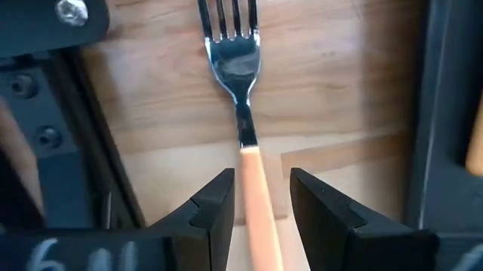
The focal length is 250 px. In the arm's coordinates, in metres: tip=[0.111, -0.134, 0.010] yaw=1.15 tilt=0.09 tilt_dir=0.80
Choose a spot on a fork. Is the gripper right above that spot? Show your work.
Fork: at (245, 128)
Going straight down, the gripper lands at: (258, 157)
Offset right in the image ≈ -0.006 m
Offset up in the image ≈ 0.016 m
Image right, in the arm's axes = (cos(yaw), sin(yaw)) = (cos(1.15), sin(1.15)) = (0.408, 0.913)
Image up, in the arm's axes = (-sin(yaw), cos(yaw)) = (-0.913, 0.408)
Move = offset right × image right + offset up × image up = -0.006 × (0.408, 0.913) + 0.016 × (-0.913, 0.408) = (-0.017, 0.001) m
Target = tip + move = (0.111, -0.134) + (-0.017, 0.001) = (0.094, -0.133) m
Distance to move = √((-0.017)² + 0.001²) = 0.017 m
Lined up (within 0.02 m)? 0.017 < 0.02, so yes
